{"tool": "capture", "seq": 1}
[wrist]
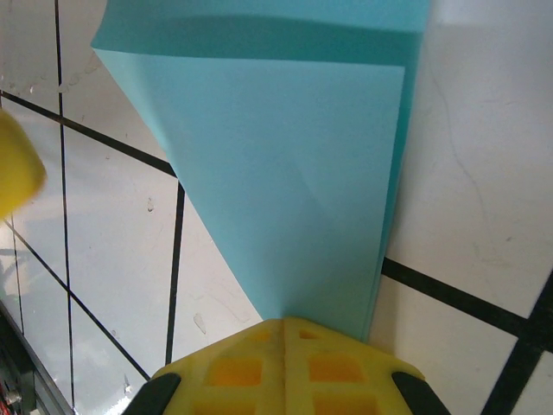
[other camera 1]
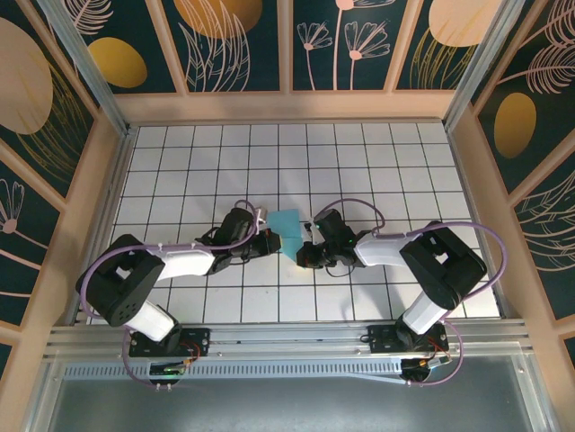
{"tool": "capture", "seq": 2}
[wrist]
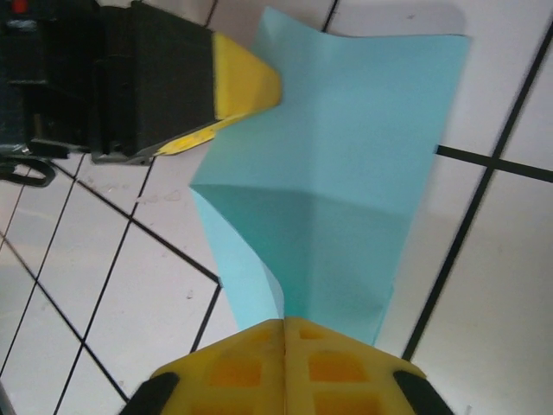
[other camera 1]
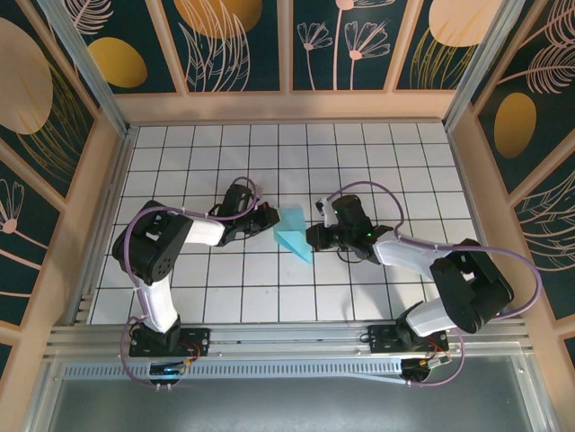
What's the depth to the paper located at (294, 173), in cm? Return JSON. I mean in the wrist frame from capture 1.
{"value_cm": 8.2}

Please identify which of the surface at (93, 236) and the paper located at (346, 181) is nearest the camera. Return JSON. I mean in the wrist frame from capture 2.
{"value": "paper located at (346, 181)"}

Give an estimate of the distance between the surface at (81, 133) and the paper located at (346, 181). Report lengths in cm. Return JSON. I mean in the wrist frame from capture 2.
{"value_cm": 11.6}

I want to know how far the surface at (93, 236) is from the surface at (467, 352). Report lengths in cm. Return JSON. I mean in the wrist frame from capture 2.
{"value_cm": 26.1}

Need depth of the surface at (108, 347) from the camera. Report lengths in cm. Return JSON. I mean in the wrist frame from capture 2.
{"value_cm": 23.4}

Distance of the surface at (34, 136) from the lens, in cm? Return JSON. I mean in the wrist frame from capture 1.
{"value_cm": 19.6}

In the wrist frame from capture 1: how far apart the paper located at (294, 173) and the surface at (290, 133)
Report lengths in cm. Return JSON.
{"value_cm": 0.9}

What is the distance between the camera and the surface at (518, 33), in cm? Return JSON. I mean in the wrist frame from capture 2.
{"value_cm": 13.1}

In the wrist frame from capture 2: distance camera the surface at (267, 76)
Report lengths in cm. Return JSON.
{"value_cm": 15.8}

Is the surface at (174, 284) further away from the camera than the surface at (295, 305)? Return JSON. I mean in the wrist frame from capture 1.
{"value": true}

